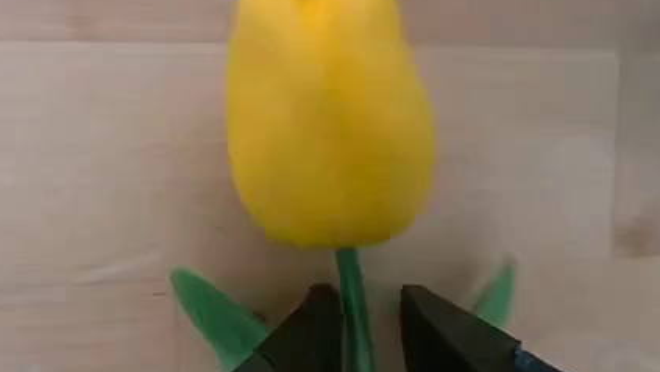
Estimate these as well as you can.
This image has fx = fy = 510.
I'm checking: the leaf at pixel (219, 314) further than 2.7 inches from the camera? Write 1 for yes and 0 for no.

1

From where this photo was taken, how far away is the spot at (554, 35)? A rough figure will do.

about 4 inches

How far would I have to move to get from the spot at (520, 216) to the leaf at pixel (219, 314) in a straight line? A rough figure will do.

about 3 inches

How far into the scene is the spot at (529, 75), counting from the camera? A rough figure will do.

about 4 inches

